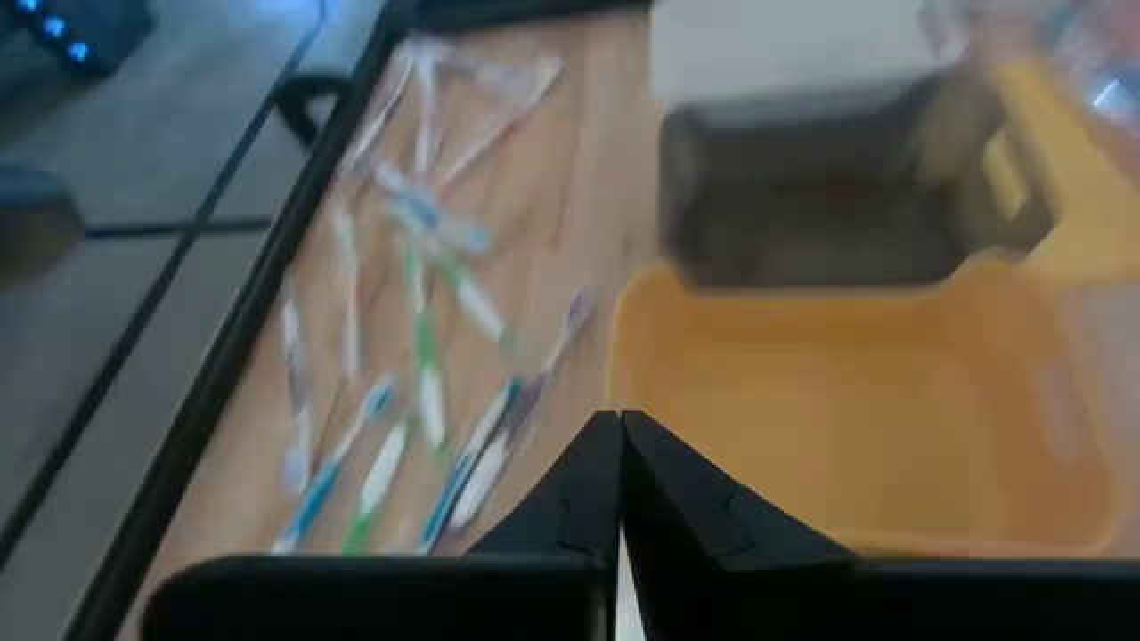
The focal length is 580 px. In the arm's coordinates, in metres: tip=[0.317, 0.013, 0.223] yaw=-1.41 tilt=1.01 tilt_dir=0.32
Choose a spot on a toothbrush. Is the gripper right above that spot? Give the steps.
Toothbrush: at (378, 399)
Spot straight below the gripper: (705, 631)
Offset right in the image ≈ -0.215 m
Offset up in the image ≈ 0.156 m
Image right, in the arm's axes = (cos(yaw), sin(yaw)) = (cos(-1.41), sin(-1.41)) = (0.160, -0.987)
Image up, in the arm's axes = (-sin(yaw), cos(yaw)) = (0.987, 0.160)
Move = offset right × image right + offset up × image up = -0.215 × (0.160, -0.987) + 0.156 × (0.987, 0.160) = (0.120, 0.237) m
Goal = tip + move = (0.317, 0.013) + (0.120, 0.237) = (0.437, 0.250) m
Distance to move = √(0.120² + 0.237²) = 0.266 m
Lined up (within 0.02 m)? 0.266 ≥ 0.02, so no
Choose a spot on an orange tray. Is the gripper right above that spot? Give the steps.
Orange tray: at (884, 403)
Spot straight below the gripper: (705, 631)
Offset right in the image ≈ 0.118 m
Offset up in the image ≈ 0.115 m
Image right, in the arm's axes = (cos(yaw), sin(yaw)) = (cos(-1.41), sin(-1.41)) = (0.160, -0.987)
Image up, in the arm's axes = (-sin(yaw), cos(yaw)) = (0.987, 0.160)
Move = offset right × image right + offset up × image up = 0.118 × (0.160, -0.987) + 0.115 × (0.987, 0.160) = (0.132, -0.098) m
Goal = tip + move = (0.317, 0.013) + (0.132, -0.098) = (0.449, -0.085) m
Distance to move = √(0.132² + (-0.098)²) = 0.164 m
Lined up (within 0.02 m)? 0.164 ≥ 0.02, so no
